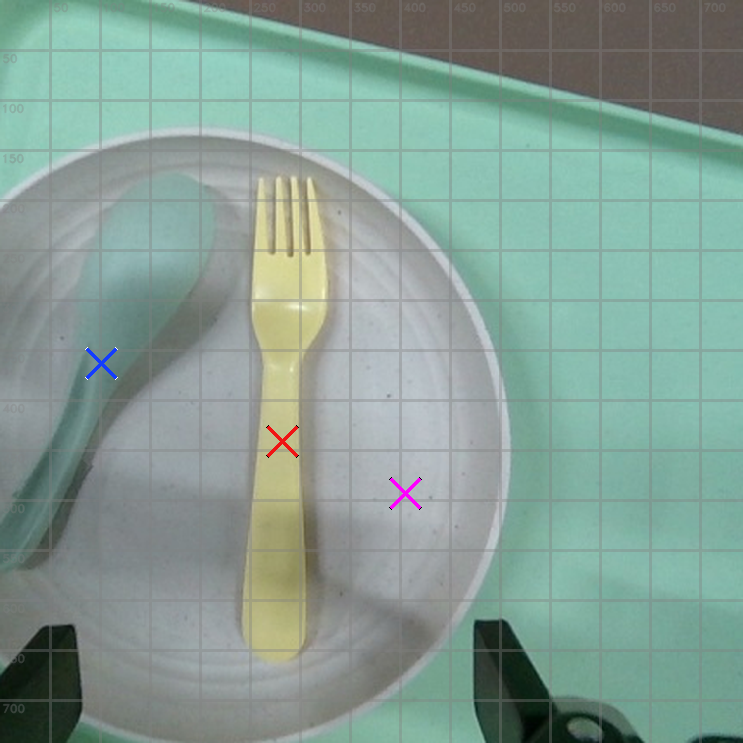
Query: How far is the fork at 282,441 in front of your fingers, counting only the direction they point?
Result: The fork at 282,441: 2.5 in.
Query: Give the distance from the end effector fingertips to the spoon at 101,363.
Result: That's about 4.2 in.
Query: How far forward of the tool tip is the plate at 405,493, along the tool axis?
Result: Roughly 2.6 in ahead of the tips.
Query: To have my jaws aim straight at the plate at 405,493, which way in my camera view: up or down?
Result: It has to go up to point at the plate at 405,493.
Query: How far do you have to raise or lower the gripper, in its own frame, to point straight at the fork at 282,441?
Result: Around 1.4 in up, I think.
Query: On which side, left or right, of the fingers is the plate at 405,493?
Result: My answer: right.
